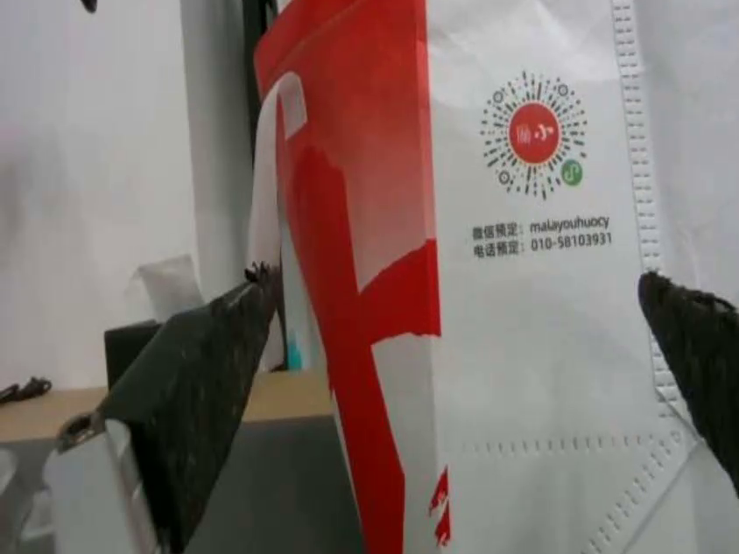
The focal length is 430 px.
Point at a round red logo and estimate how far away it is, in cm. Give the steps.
Location: (535, 134)
Edges: (514, 153), (553, 114)
Apparent size = sqrt((553 - 514)^2 + (153 - 114)^2) = 55 px
Real size: about 2.3 cm
Depth = focal length * real size / apparent size = 430 * 2.3 / 55 = 18.0 cm
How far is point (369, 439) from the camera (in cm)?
21.3
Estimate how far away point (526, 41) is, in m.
0.198
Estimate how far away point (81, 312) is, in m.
0.851
